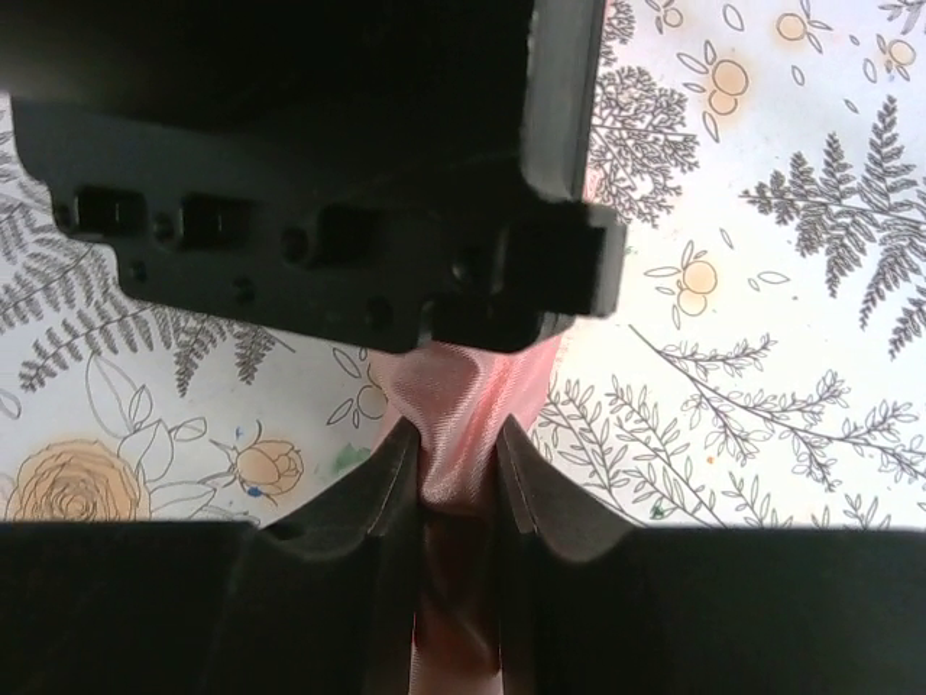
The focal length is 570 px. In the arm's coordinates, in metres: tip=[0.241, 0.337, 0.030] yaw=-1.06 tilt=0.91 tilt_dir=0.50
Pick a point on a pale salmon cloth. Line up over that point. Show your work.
Pale salmon cloth: pixel (457, 394)
Where the gripper would land: (458, 427)
Error right in the picture ≈ 0.000 m
Error up in the picture ≈ 0.009 m
Picture right, in the arm's axes = (cos(yaw), sin(yaw)) = (cos(-1.06), sin(-1.06)) = (0.489, -0.872)
Picture up, in the arm's axes = (-sin(yaw), cos(yaw)) = (0.872, 0.489)
Move = error right * picture right + error up * picture up = 0.000 * (0.489, -0.872) + 0.009 * (0.872, 0.489) = (0.008, 0.004) m
New position = tip + move = (0.241, 0.337) + (0.008, 0.004) = (0.249, 0.341) m
Distance to move = sqrt(0.008^2 + 0.004^2) = 0.009 m
Lined up before moving (within 0.02 m)? 0.009 < 0.02, so yes
